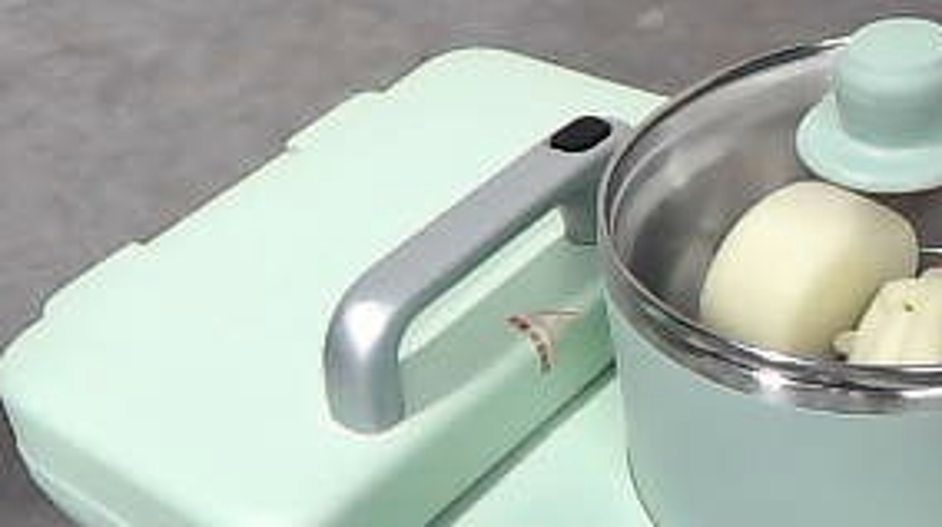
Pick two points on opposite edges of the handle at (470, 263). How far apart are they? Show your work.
Real size ≈ 13.1 cm
Edges: (328, 396), (622, 123)
Size in the image = √((622 - 328)² + (396 - 123)²) = 401 px
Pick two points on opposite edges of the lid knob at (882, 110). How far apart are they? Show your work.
Real size ≈ 4.1 cm
Edges: (851, 39), (918, 190)
Size in the image = √((918 - 851)² + (190 - 39)²) = 165 px
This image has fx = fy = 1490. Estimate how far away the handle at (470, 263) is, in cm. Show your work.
Depth = focal length · real size / size in the image = 1490 · 13.1 / 401 = 48.7 cm
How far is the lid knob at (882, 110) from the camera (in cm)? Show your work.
Depth = focal length · real size / size in the image = 1490 · 4.1 / 165 = 37.0 cm
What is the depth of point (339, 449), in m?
0.443
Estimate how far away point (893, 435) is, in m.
0.355
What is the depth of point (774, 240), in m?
0.423
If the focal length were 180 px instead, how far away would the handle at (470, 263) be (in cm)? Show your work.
Depth = focal length · real size / size in the image = 180 · 13.1 / 401 = 5.9 cm
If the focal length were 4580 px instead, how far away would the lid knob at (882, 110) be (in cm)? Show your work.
Depth = focal length · real size / size in the image = 4580 · 4.1 / 165 = 113.8 cm
